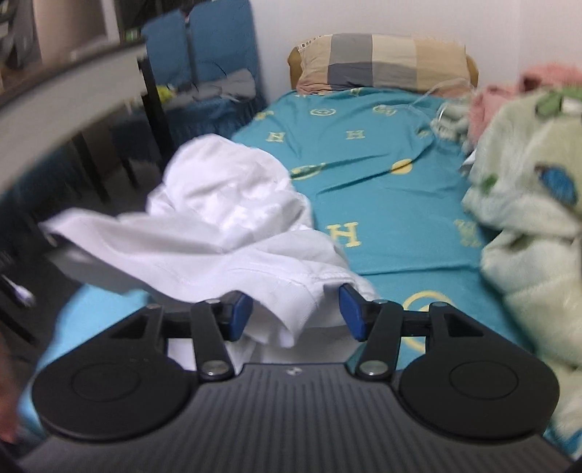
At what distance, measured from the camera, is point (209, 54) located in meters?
1.180

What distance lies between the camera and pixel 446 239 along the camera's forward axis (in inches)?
13.73

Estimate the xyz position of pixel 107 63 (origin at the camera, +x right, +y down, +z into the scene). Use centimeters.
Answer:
(-53.9, -46.7, 53.0)

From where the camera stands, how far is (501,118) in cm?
32.3

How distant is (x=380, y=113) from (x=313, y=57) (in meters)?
0.477

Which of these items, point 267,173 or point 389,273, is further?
point 267,173

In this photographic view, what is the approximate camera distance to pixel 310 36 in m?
1.058

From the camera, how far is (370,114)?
2.360 ft

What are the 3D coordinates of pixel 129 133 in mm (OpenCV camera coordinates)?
(-827, -461, 1108)

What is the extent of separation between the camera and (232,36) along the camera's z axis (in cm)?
111.3

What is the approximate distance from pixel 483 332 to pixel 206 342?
0.083 metres

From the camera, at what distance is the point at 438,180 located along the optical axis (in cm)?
45.7

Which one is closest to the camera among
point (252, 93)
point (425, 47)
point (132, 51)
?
point (132, 51)

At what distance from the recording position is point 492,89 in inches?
16.65

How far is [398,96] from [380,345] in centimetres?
91.8

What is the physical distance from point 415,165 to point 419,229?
19.0 cm

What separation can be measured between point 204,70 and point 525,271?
5.057ft

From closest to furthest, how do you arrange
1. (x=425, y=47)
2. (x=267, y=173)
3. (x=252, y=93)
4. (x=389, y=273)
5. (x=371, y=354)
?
1. (x=371, y=354)
2. (x=389, y=273)
3. (x=267, y=173)
4. (x=425, y=47)
5. (x=252, y=93)

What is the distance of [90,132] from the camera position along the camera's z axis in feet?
3.951

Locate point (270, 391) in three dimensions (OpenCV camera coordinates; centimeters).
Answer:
(-0.5, 3.4, 4.9)

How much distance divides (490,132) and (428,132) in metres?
0.261

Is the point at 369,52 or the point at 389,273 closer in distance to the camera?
the point at 389,273

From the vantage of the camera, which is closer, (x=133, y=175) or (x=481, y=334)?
(x=481, y=334)
